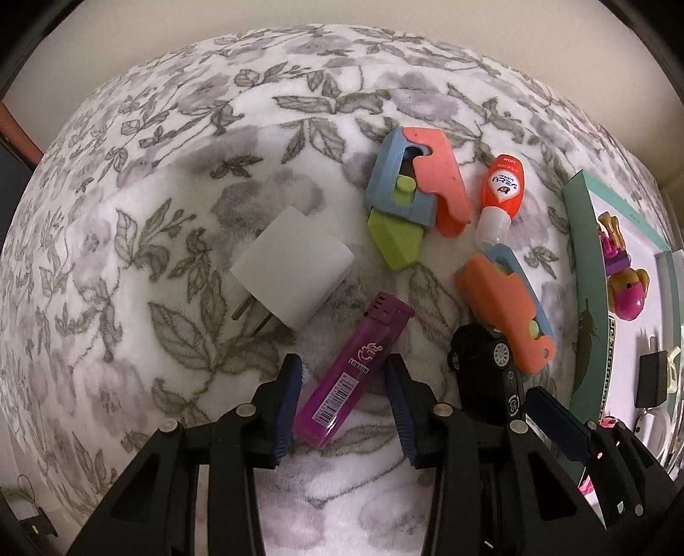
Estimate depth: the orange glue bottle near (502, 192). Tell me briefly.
The depth is 5.0 in.
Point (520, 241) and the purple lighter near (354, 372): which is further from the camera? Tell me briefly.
Point (520, 241) is further away.
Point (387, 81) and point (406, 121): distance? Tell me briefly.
Looks like 2.3 in.
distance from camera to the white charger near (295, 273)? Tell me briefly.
Roughly 4.3 in from the viewpoint.
